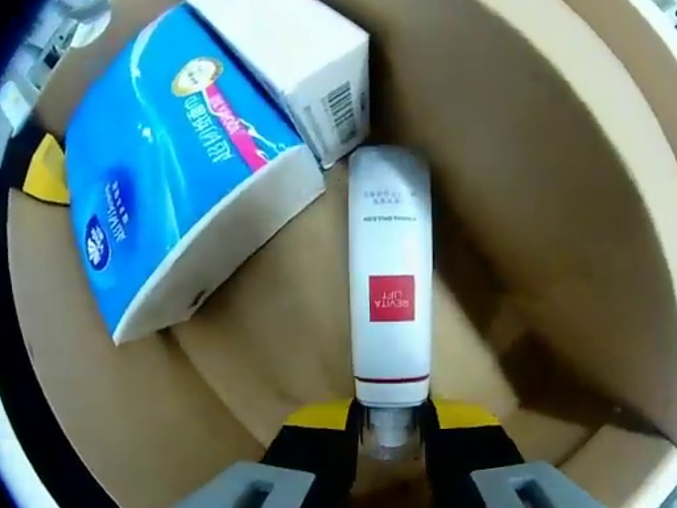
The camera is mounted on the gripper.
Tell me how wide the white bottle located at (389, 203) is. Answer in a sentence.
The white bottle located at (389, 203) measures 2.8 cm across.
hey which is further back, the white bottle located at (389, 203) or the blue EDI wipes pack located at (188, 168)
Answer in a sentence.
Ranking the white bottle located at (389, 203) and the blue EDI wipes pack located at (188, 168) by depth, the farther comes out as the white bottle.
